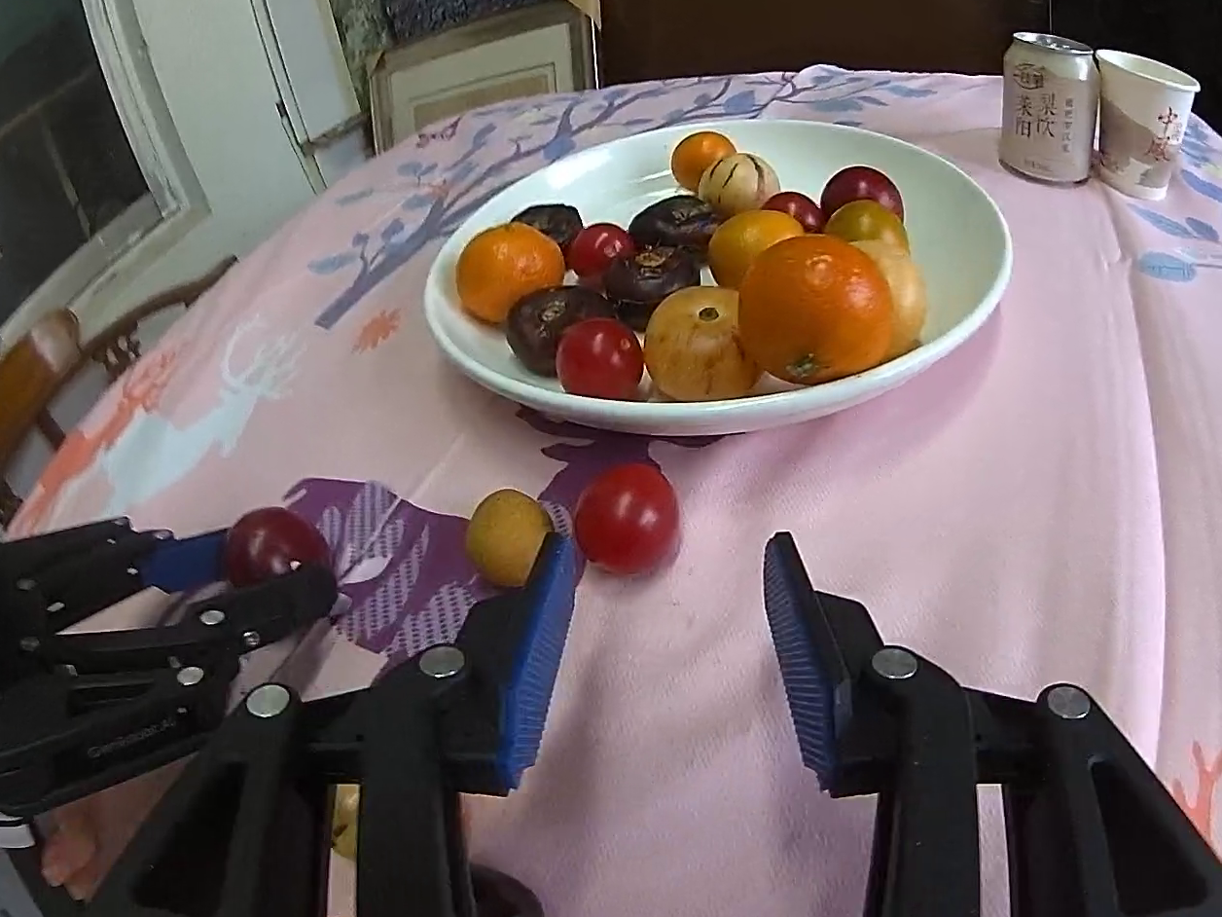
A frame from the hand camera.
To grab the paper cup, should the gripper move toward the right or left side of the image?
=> right
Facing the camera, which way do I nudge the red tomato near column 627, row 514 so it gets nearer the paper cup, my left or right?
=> left
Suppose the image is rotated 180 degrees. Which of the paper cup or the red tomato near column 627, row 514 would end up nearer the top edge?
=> the red tomato
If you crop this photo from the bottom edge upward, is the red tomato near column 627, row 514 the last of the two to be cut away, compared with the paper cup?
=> no
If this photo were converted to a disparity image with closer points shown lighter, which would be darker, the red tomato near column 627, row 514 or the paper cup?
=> the paper cup
